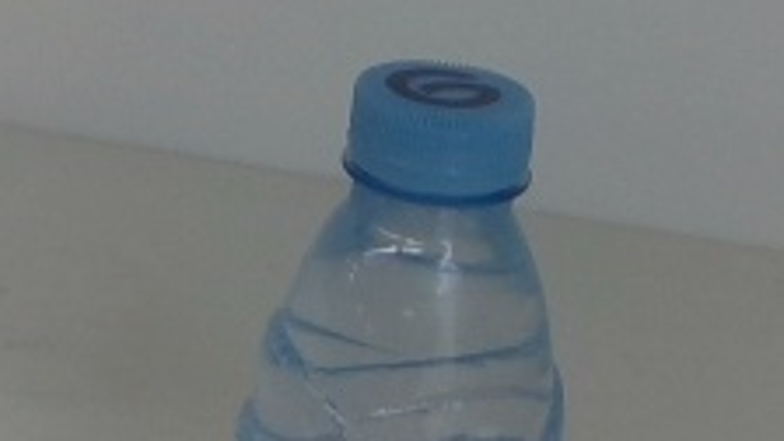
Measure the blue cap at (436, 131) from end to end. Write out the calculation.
Actual span ≈ 3.1 cm
Edge pixels: (352, 123), (530, 142)
Apparent span = sqrt((530 - 352)^2 + (142 - 123)^2) = 179 px
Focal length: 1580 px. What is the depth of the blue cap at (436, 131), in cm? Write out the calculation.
Distance = focal length * actual span / apparent span = 1580 * 3.1 / 179 = 27.4 cm
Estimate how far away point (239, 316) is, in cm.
53.8
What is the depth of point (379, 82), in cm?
27.6
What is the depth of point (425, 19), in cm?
63.3
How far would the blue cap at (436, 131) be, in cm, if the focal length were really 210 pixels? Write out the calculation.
Distance = focal length * actual span / apparent span = 210 * 3.1 / 179 = 3.6 cm
